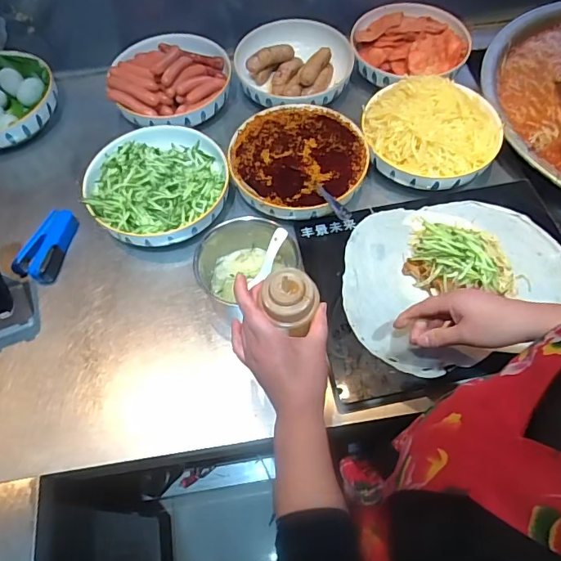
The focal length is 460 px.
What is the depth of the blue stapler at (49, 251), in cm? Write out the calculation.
Edges: (67, 209), (36, 282)
True span: about 12.6 cm
Apparent span = sqrt((67 - 36)^2 + (282 - 209)^2) = 79 px
Depth = focal length * true span / apparent span = 460 * 12.6 / 79 = 73.4 cm
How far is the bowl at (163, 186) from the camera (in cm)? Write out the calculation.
Edges: (81, 186), (228, 186)
True span: about 23.9 cm
Apparent span = 228 - 81 = 147 px
Depth = focal length * true span / apparent span = 460 * 23.9 / 147 = 74.8 cm
